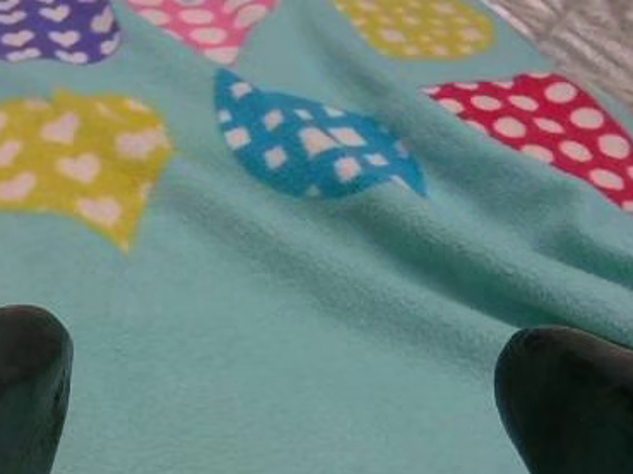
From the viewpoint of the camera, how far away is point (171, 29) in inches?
19.46

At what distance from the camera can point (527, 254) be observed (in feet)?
1.047

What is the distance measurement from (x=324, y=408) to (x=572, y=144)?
0.896ft

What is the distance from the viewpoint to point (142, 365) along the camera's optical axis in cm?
25.3

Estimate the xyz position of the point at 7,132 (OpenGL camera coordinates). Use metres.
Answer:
(-0.158, 0.054, -0.345)

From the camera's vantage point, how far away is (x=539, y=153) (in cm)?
43.2

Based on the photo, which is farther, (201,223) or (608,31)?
(608,31)

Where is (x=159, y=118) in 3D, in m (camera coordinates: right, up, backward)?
(-0.085, 0.064, -0.376)

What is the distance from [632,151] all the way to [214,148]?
0.262 meters

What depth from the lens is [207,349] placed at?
0.868 feet

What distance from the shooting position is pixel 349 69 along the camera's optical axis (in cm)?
46.1

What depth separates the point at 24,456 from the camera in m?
0.078

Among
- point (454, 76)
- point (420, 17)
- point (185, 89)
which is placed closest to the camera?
point (185, 89)

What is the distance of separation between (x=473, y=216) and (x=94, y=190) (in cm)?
18.6

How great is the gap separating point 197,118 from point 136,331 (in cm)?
15.2

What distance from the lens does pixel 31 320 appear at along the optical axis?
91mm

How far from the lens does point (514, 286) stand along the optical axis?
0.998 feet

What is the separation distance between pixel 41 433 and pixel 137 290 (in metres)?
0.200

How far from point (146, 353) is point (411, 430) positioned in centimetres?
10.3

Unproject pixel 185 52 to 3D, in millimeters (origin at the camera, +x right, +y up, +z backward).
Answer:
(-80, 111, -423)

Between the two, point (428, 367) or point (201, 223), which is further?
point (201, 223)

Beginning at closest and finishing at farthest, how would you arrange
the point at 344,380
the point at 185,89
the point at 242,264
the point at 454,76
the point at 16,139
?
the point at 344,380 < the point at 242,264 < the point at 16,139 < the point at 185,89 < the point at 454,76

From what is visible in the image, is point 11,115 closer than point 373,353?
No
